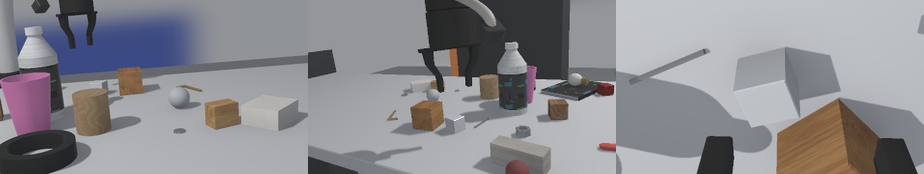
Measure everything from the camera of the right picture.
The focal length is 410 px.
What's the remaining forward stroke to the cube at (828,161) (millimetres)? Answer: about 63mm
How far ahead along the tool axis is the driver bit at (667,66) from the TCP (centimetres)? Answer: about 10.5cm
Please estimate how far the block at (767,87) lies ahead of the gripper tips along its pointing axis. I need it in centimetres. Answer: about 7.8cm
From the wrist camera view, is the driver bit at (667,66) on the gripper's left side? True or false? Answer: true
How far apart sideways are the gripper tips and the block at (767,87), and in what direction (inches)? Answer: left 0.6in
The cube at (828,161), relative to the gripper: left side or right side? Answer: right
